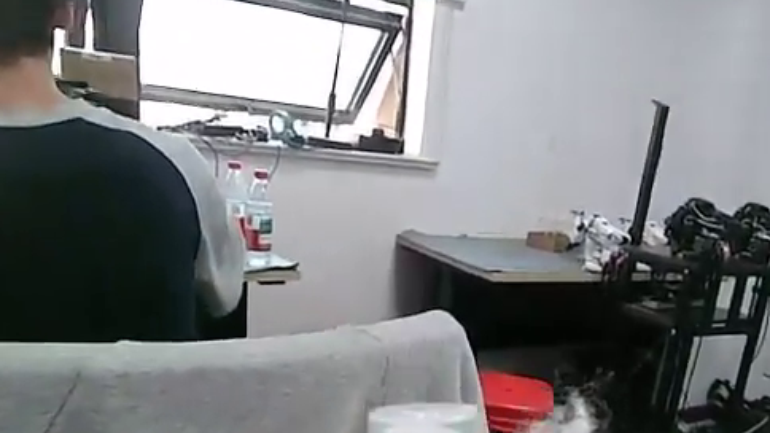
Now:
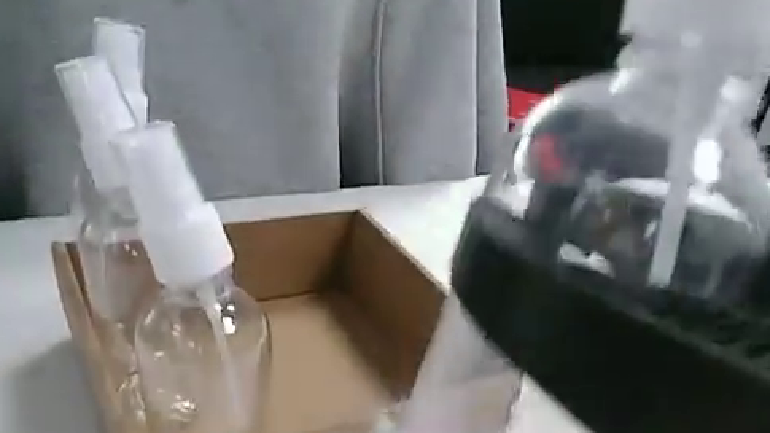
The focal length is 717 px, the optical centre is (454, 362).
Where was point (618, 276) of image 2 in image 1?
out of view
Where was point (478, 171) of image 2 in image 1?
out of view
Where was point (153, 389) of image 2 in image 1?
out of view
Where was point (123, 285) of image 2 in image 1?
out of view
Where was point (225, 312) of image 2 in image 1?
out of view
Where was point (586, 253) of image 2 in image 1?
out of view
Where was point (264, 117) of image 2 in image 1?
out of view
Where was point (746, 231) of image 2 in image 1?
out of view
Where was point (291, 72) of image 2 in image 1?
out of view
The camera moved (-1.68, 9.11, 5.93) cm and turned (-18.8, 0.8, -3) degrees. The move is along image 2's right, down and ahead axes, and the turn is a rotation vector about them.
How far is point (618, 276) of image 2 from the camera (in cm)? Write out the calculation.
Match in image 1: out of view, so can't triangulate
Depth ≈ 9.1 cm
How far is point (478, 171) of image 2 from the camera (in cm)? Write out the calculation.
Match in image 1: out of view, so can't triangulate
Depth ≈ 58.6 cm
